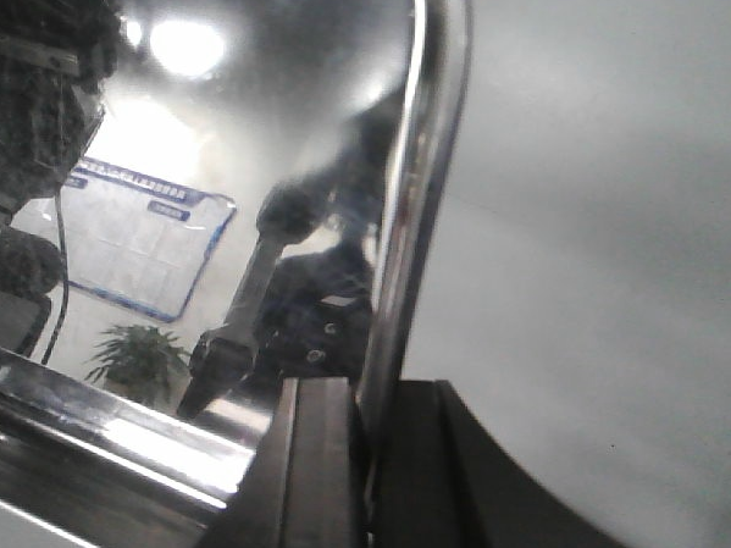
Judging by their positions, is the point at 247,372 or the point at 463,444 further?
the point at 247,372

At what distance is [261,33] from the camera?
152 mm

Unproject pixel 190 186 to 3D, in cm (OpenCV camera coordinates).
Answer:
(-4.8, -2.4, 16.5)

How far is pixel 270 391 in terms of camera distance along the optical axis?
16.3cm

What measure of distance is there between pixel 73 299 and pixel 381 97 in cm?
11.8

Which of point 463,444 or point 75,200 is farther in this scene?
point 75,200

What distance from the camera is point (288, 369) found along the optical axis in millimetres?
156

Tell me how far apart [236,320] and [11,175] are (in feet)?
0.319

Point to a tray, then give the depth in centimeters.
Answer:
(217, 145), 16.0 centimeters

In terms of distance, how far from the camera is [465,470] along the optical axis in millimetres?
82

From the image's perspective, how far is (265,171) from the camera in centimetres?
15.5

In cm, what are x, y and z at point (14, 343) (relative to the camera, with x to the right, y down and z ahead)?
(-11.5, 2.3, 19.8)

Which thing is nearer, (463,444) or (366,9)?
(463,444)

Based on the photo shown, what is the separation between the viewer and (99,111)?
176 mm

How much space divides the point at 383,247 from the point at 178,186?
63 millimetres

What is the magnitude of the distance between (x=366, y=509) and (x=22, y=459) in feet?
0.482

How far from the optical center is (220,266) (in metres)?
0.159

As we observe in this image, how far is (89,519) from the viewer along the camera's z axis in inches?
6.81
